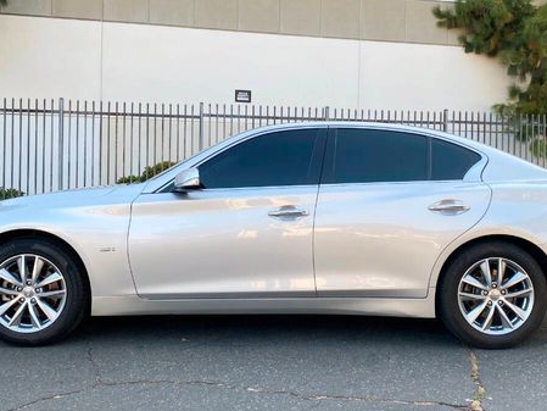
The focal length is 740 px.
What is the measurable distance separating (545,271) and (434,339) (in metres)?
0.96

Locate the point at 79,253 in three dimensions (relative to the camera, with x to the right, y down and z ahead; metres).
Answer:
(-1.33, 0.33, 5.15)

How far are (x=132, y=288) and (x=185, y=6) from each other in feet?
41.4

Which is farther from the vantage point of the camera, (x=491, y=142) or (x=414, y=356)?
(x=491, y=142)

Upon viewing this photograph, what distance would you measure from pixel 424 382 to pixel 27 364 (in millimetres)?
2566

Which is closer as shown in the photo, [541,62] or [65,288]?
[65,288]

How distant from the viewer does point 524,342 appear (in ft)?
17.9

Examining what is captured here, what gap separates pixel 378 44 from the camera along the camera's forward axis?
17.7 metres

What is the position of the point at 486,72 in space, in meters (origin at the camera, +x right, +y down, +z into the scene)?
(5.33, -3.32, 18.41)

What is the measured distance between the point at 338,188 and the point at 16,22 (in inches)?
500

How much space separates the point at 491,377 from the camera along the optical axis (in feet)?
15.4

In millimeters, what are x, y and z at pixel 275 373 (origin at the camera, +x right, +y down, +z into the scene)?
(16, 1069, 4766)

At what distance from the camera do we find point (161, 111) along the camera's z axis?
16312 millimetres

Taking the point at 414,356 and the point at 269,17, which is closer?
the point at 414,356

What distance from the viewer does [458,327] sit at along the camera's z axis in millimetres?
5201

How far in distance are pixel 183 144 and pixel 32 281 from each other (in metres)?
11.6

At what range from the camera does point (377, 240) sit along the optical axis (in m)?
5.14

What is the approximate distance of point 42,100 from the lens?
16089mm

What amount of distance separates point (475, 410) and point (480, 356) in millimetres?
1082

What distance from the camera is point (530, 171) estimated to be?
214 inches

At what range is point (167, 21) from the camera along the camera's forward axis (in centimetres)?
1660
